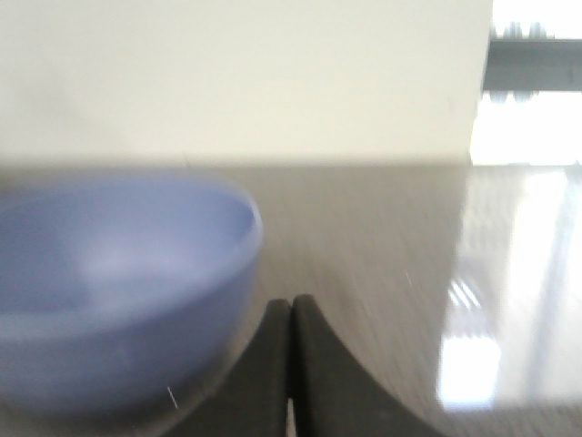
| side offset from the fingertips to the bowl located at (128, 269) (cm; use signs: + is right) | -10.5 |
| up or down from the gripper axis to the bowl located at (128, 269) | down |
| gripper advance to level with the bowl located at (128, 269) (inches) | 6.3 |
